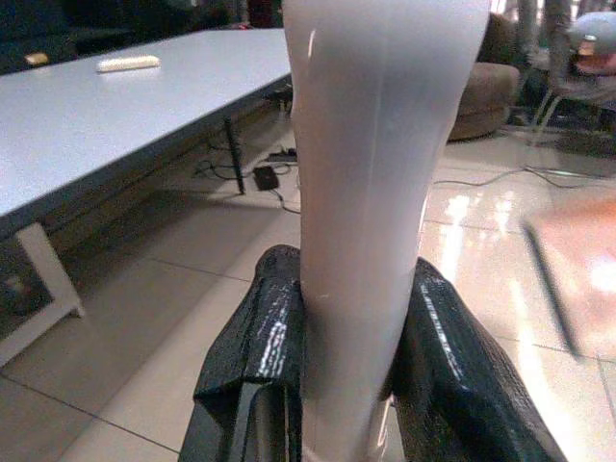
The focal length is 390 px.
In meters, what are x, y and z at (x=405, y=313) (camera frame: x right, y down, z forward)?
(0.017, 0.015, 0.072)

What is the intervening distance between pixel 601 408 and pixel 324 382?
1.01 m

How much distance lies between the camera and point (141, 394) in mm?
895

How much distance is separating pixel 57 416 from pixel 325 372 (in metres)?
1.04

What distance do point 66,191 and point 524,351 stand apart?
986mm

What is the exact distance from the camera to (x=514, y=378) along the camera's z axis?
6.2 cm

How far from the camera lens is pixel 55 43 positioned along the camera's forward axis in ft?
3.15

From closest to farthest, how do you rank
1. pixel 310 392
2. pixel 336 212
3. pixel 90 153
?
1. pixel 336 212
2. pixel 310 392
3. pixel 90 153

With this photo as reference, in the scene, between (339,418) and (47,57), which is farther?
(47,57)

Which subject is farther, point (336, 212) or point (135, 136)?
point (135, 136)

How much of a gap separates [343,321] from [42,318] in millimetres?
1185

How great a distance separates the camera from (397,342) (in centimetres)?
7.6

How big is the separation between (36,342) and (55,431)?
1.010 ft

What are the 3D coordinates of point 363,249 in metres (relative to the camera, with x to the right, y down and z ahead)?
(0.008, 0.003, 0.061)

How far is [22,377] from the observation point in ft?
3.12

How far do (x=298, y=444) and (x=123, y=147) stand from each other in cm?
41.5

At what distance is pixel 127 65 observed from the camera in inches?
30.36

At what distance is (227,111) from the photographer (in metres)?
0.53

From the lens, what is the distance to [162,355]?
978 millimetres

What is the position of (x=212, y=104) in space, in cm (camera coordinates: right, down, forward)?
(-13.4, -17.0, 52.3)

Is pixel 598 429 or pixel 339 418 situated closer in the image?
pixel 339 418

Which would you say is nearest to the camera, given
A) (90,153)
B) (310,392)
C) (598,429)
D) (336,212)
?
(336,212)

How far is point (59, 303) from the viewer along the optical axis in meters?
1.04
